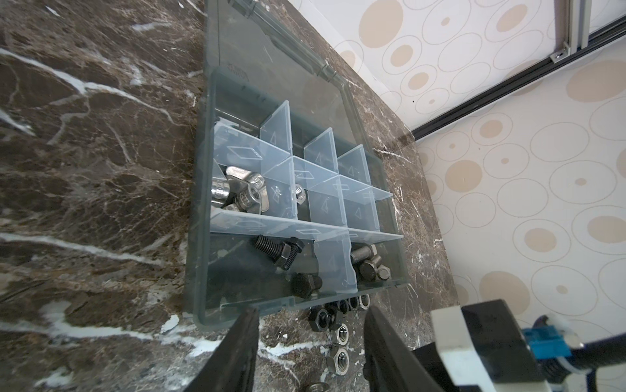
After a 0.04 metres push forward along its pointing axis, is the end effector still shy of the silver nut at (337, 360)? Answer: yep
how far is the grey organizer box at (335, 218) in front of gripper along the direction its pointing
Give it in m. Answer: about 0.156 metres
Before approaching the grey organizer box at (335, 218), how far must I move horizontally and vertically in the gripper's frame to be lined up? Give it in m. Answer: right by 0.032 metres, then down by 0.049 metres
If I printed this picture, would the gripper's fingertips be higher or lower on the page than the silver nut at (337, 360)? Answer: higher
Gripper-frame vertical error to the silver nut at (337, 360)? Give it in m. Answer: down by 0.173 metres
